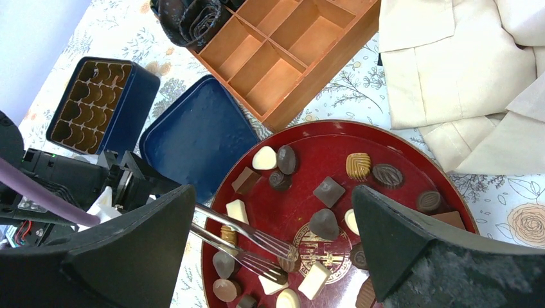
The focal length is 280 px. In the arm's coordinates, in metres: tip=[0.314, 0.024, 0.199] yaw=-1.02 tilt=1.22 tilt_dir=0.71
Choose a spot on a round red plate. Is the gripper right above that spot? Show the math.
Round red plate: at (322, 140)
Going straight down, the gripper lands at: (342, 220)
Offset right in the picture ≈ -0.018 m
Offset up in the picture ≈ 0.098 m
Picture right, in the arm's axes = (cos(yaw), sin(yaw)) = (cos(-1.02), sin(-1.02)) = (0.523, -0.852)
Picture up, in the arm's axes = (-sin(yaw), cos(yaw)) = (0.852, 0.523)
Move = offset right × picture right + offset up × picture up = -0.018 × (0.523, -0.852) + 0.098 × (0.852, 0.523) = (0.074, 0.067) m
New position = tip + move = (0.314, 0.024) + (0.074, 0.067) = (0.388, 0.091) m
Distance to move = √(0.074² + 0.067²) = 0.100 m
Lined up (within 0.02 m)? 0.100 ≥ 0.02, so no
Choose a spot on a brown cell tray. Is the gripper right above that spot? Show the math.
Brown cell tray: at (286, 42)
Going straight down, the gripper lands at: (342, 220)
Offset right in the picture ≈ -0.058 m
Offset up in the picture ≈ 0.252 m
Picture right, in the arm's axes = (cos(yaw), sin(yaw)) = (cos(-1.02), sin(-1.02)) = (0.523, -0.852)
Picture up, in the arm's axes = (-sin(yaw), cos(yaw)) = (0.852, 0.523)
Move = offset right × picture right + offset up × picture up = -0.058 × (0.523, -0.852) + 0.252 × (0.852, 0.523) = (0.184, 0.181) m
New position = tip + move = (0.314, 0.024) + (0.184, 0.181) = (0.498, 0.205) m
Distance to move = √(0.184² + 0.181²) = 0.258 m
Lined up (within 0.02 m)? 0.258 ≥ 0.02, so no
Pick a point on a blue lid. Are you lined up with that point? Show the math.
Blue lid: at (199, 137)
Going straight down, the gripper lands at: (342, 220)
Offset right in the picture ≈ -0.217 m
Offset up in the picture ≈ 0.137 m
Picture right, in the arm's axes = (cos(yaw), sin(yaw)) = (cos(-1.02), sin(-1.02)) = (0.523, -0.852)
Picture up, in the arm's axes = (-sin(yaw), cos(yaw)) = (0.852, 0.523)
Move = offset right × picture right + offset up × picture up = -0.217 × (0.523, -0.852) + 0.137 × (0.852, 0.523) = (0.003, 0.257) m
New position = tip + move = (0.314, 0.024) + (0.003, 0.257) = (0.317, 0.281) m
Distance to move = √(0.003² + 0.257²) = 0.257 m
Lined up (within 0.02 m)? 0.257 ≥ 0.02, so no
